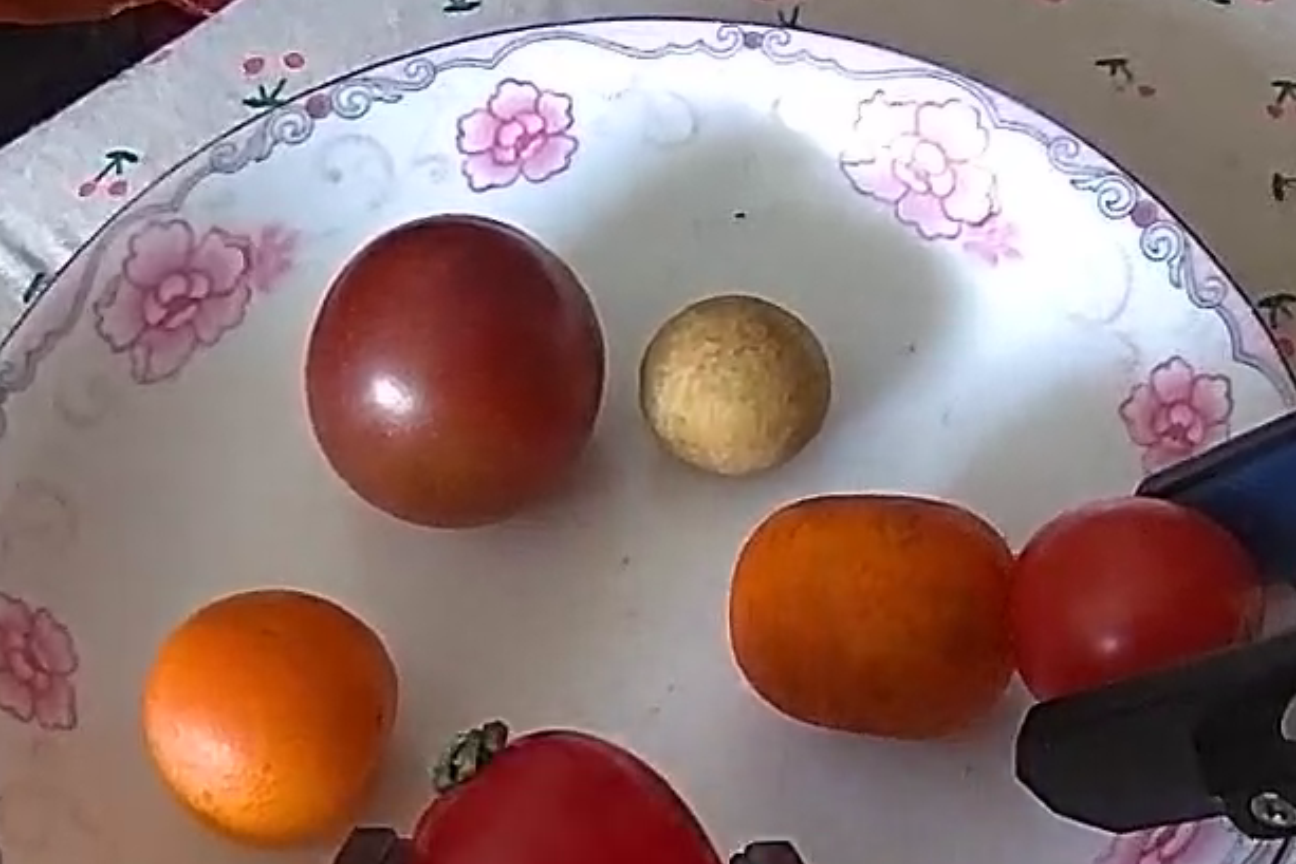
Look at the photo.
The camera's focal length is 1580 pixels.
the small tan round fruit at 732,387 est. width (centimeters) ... 2.6
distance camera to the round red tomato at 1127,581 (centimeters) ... 16.4
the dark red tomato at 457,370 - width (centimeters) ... 4.0
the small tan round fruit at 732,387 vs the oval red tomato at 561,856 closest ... oval red tomato
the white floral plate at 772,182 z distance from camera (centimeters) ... 24.6
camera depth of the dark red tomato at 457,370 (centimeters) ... 20.1
